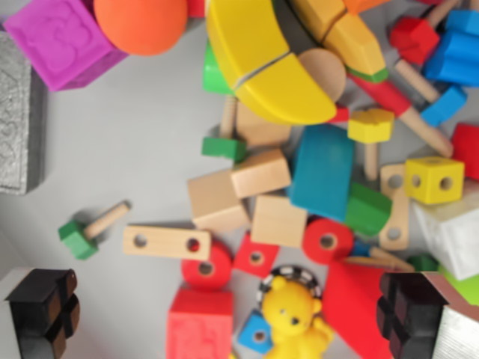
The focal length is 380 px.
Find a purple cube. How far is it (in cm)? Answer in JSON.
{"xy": [57, 33], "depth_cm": 26.2}
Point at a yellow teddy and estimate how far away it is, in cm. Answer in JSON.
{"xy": [301, 336], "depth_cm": 35.0}
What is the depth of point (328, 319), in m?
0.353
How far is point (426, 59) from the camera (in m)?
0.298
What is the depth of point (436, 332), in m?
0.096
